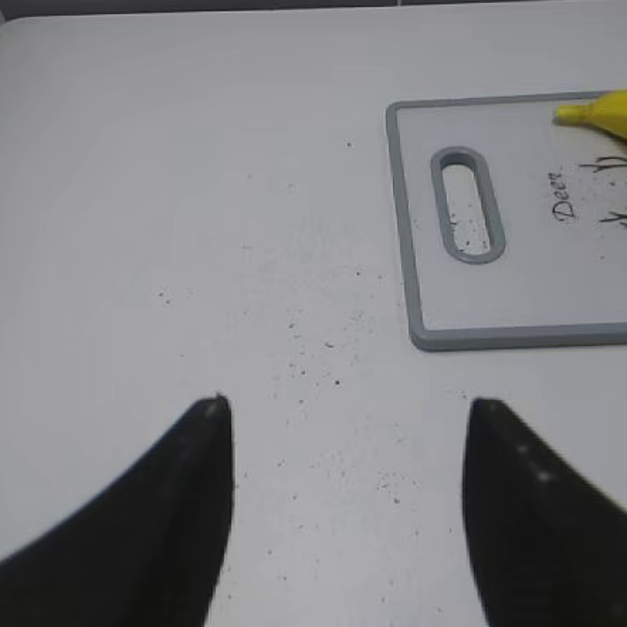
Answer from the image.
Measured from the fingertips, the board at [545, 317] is 32.0 cm away.
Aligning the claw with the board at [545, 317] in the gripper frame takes 12.1 cm to the right and 10.2 cm down.
